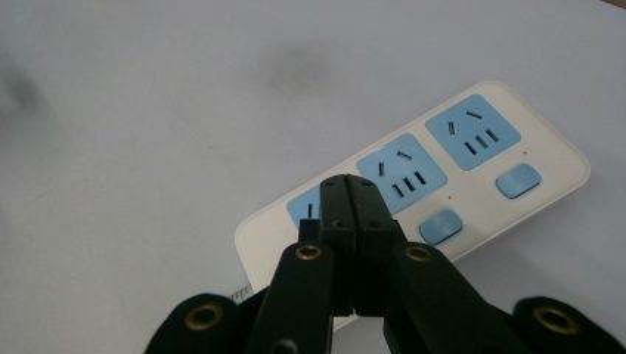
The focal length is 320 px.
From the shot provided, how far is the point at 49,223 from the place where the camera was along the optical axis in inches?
9.32

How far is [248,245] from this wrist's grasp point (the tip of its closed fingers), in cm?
7.2

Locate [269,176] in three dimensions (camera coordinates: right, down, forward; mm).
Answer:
(-28, 0, 209)

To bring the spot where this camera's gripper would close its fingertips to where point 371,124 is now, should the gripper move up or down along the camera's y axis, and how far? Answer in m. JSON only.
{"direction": "up", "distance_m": 0.040}

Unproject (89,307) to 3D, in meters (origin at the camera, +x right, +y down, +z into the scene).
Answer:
(-0.142, 0.083, 0.203)

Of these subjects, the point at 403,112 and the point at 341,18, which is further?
the point at 341,18

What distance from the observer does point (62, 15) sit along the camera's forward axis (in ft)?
1.122

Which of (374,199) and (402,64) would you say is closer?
(374,199)

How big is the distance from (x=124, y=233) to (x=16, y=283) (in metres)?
0.086

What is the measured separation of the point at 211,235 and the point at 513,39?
0.231 meters

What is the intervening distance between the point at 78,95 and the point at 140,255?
0.177 m

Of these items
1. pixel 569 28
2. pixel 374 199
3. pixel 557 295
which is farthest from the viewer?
pixel 569 28

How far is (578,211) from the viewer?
161 millimetres

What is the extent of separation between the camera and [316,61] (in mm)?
237

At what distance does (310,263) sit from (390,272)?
18 millimetres

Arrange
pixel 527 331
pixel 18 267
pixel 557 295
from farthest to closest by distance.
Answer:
pixel 18 267 > pixel 557 295 > pixel 527 331

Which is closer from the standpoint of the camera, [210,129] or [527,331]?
[527,331]

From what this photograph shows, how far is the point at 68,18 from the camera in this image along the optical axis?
1.109 ft

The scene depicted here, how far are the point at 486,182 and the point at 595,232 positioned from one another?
6.2 cm

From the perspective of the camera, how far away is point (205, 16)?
0.287 meters

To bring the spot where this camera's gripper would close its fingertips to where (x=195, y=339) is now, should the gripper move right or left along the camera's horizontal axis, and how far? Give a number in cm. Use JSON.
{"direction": "left", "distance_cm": 2.7}

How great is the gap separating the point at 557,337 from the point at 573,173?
0.125 m

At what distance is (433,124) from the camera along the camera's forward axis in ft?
0.546

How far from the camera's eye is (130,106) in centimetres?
26.4

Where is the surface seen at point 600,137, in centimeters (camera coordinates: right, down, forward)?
(15.5, -2.1, 17.2)

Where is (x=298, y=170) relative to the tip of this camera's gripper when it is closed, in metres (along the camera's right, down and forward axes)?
(-0.017, -0.011, 0.092)

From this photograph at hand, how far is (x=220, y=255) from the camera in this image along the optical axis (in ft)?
0.640
